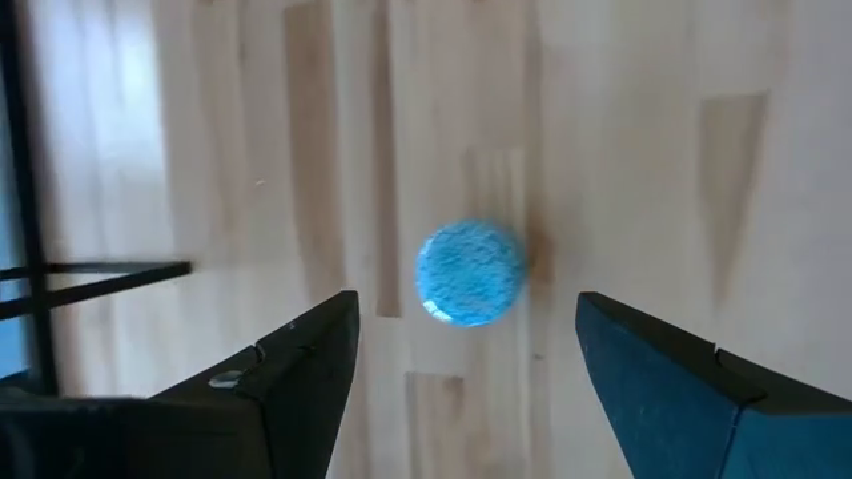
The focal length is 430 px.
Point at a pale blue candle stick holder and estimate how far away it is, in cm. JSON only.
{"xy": [469, 272], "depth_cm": 25.7}
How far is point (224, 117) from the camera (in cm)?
36.4
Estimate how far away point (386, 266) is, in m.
0.327
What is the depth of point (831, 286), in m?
0.238
